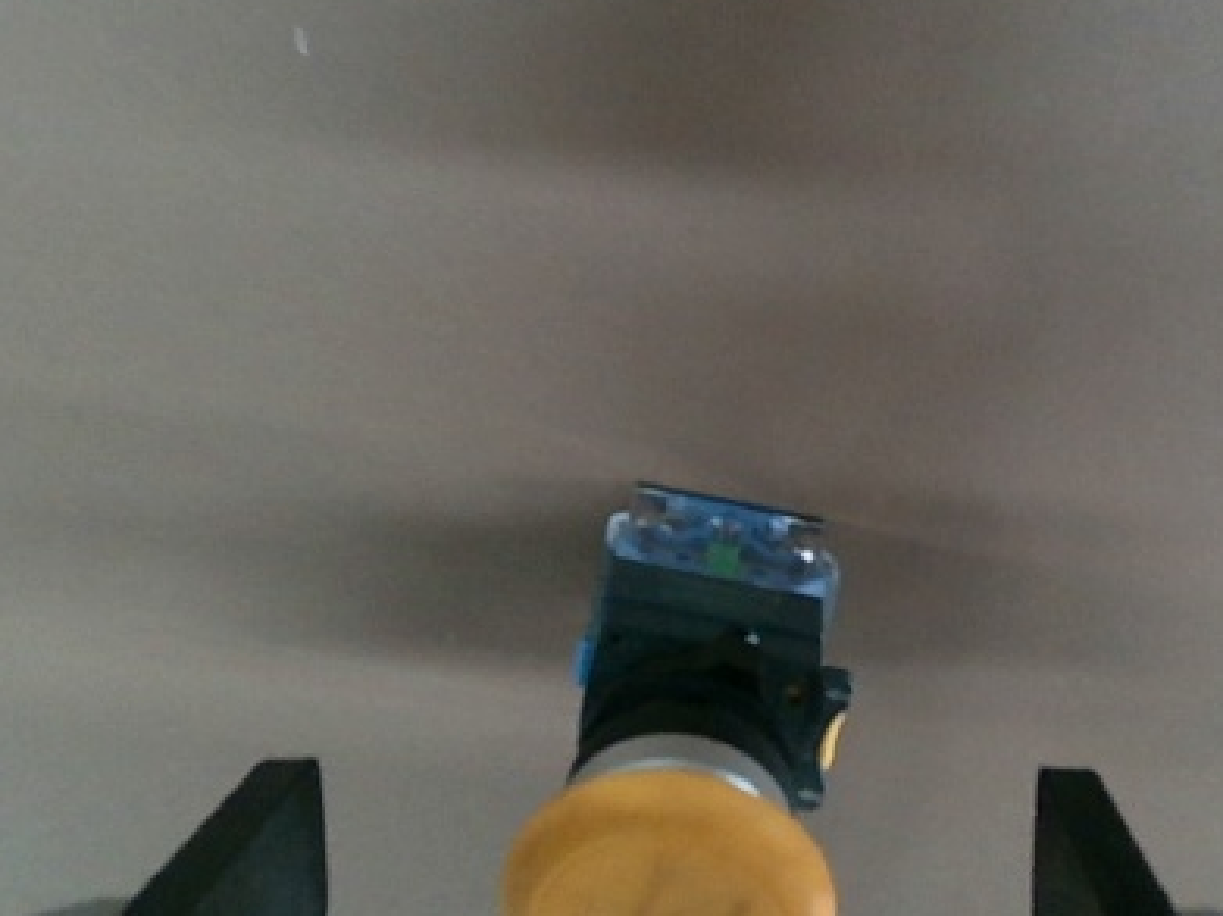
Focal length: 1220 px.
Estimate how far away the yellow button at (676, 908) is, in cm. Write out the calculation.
Actual size ≈ 3.7 cm
Edges: (505, 908), (833, 908)
Apparent size = 833 - 505 = 328 px
Depth = focal length · actual size / apparent size = 1220 · 3.7 / 328 = 13.8 cm
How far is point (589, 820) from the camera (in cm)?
13.3
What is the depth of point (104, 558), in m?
0.211
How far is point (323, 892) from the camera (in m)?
0.151
